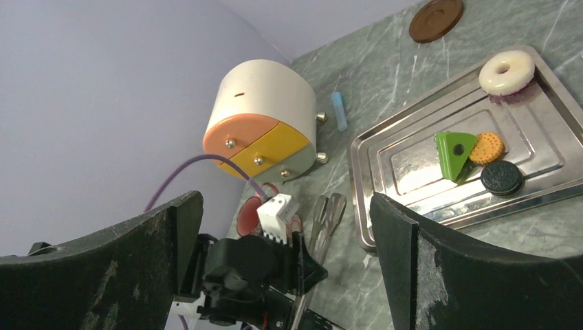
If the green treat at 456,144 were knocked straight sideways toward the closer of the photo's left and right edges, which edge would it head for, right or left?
right
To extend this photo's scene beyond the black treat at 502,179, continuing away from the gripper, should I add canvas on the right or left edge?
right
